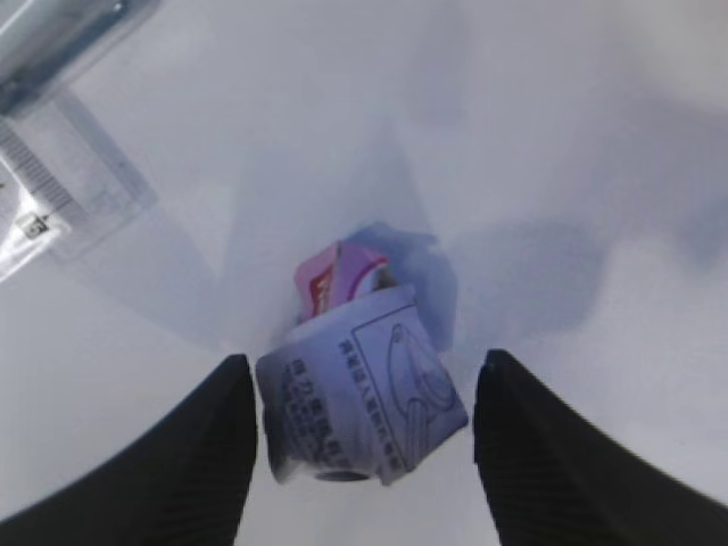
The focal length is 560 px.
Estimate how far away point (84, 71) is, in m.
0.111
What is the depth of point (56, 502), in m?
0.069
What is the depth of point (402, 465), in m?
0.103
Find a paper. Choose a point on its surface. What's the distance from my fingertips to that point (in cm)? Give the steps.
Where the fingertips would meet: pixel (360, 368), depth ≈ 12.1 cm
Paper: pixel (362, 400), depth ≈ 10.3 cm
Forward = object depth - fingertip depth = 10.3 - 12.1 = -1.8 cm
Right of the fingertips ≈ 0.0 cm
Down from the fingertips ≈ 0.2 cm
Straight-line distance = √(forward² + right² + down²) = √((-1.8)² + 0.0² + 0.2²) = 1.8 cm
